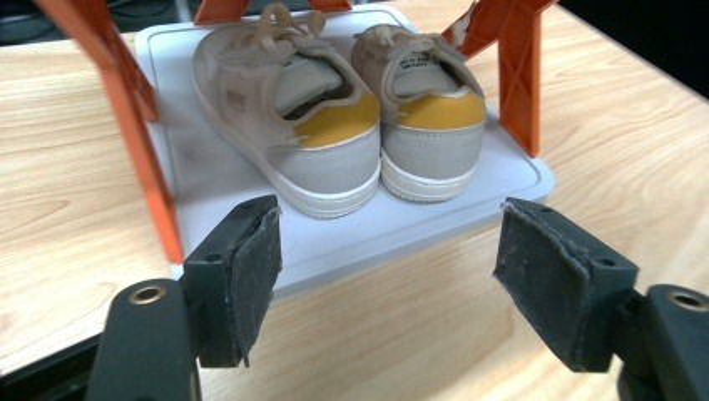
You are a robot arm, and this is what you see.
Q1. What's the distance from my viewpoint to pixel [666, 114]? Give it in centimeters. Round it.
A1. 33 cm

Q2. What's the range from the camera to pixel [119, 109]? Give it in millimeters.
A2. 152 mm

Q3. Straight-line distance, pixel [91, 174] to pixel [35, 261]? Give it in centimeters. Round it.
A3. 6 cm

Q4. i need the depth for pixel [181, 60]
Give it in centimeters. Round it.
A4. 28 cm

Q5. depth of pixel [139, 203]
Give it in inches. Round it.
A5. 8 in

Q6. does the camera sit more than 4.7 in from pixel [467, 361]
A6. yes

